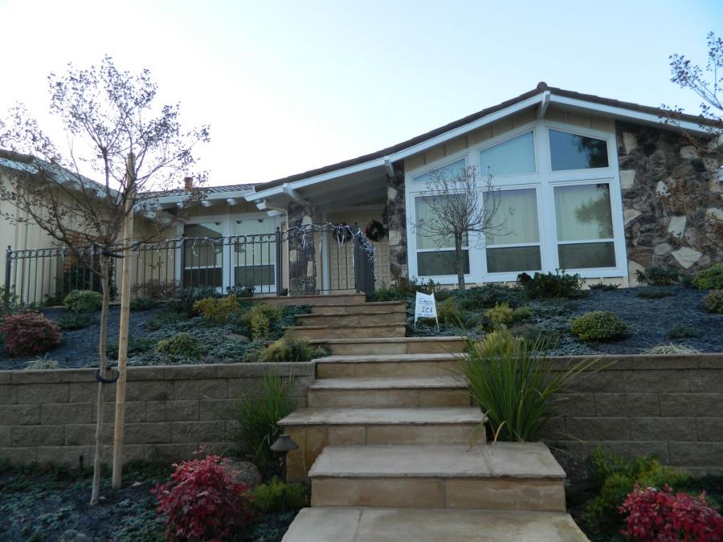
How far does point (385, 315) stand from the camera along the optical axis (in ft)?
21.7

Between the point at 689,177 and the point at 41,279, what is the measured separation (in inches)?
471

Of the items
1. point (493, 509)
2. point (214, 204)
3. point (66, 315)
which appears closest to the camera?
point (493, 509)

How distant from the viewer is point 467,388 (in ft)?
12.6

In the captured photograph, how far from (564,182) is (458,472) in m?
7.52

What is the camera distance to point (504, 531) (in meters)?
2.51

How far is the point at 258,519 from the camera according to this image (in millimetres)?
2980

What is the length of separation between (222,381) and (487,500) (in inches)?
89.0

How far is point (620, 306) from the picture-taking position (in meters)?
6.20

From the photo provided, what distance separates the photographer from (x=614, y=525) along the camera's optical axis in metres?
2.85

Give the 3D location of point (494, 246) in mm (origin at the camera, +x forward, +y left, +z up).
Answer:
(9117, -2463, 447)

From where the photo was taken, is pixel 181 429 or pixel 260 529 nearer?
pixel 260 529

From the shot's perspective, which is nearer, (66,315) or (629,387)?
(629,387)

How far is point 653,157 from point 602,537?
807cm

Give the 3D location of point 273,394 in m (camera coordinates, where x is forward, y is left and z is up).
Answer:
(3.74, 0.67, -0.94)

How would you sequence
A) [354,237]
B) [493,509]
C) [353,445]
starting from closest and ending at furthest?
[493,509] → [353,445] → [354,237]

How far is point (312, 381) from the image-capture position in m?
4.15

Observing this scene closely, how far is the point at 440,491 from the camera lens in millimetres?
2836

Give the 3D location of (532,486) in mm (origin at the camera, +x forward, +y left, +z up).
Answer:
(2773, -962, -1213)

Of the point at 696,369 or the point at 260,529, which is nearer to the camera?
the point at 260,529

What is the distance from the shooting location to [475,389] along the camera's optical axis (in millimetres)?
3549

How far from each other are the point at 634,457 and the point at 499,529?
1.60m

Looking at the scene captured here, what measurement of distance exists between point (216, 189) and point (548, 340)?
9687 millimetres
